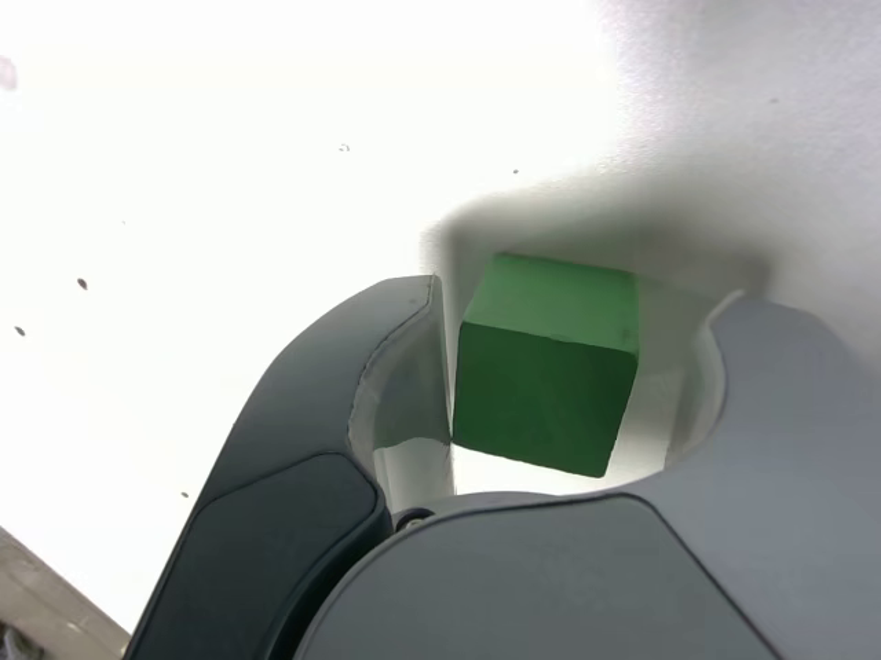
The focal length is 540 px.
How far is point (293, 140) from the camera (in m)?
0.152
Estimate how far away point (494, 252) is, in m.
0.153
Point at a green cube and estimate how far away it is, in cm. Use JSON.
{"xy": [548, 333], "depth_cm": 11.9}
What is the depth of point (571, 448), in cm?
13.1
